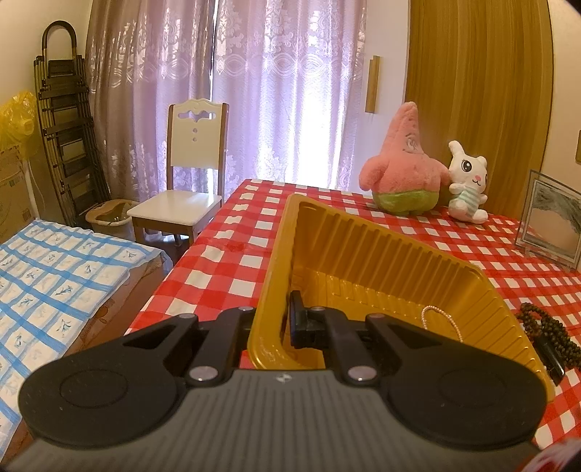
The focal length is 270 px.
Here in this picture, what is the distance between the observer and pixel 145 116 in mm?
1436

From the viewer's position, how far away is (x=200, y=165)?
1.455 metres

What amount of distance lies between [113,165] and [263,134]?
1.159 m

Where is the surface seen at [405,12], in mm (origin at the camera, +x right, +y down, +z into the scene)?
(298, -532, 450)

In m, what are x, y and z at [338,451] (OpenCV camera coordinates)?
(0.009, 0.038, 0.034)

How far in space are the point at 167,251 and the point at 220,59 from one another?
1125mm

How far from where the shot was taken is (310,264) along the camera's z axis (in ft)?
0.978

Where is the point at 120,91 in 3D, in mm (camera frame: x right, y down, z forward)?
(-1091, -924, 1394)

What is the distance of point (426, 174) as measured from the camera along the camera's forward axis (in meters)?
0.487

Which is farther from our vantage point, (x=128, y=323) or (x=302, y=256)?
(x=128, y=323)

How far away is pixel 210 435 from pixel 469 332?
1.048ft

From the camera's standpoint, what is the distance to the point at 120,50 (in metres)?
1.253

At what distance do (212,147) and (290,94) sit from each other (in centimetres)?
51.0

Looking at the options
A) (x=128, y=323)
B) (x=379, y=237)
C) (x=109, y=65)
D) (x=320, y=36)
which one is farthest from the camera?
(x=109, y=65)

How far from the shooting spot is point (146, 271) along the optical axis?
80.0 centimetres

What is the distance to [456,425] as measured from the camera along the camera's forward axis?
3.3 cm

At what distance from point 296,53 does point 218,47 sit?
1.420 feet

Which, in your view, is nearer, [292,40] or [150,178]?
[292,40]

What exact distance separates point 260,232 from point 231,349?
360 mm

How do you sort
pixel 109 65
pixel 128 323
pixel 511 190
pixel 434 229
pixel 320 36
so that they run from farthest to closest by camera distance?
pixel 109 65 > pixel 320 36 > pixel 128 323 > pixel 511 190 > pixel 434 229

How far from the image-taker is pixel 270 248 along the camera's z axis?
39.1 centimetres

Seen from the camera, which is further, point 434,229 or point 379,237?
point 434,229

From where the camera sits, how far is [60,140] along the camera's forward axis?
4.275ft
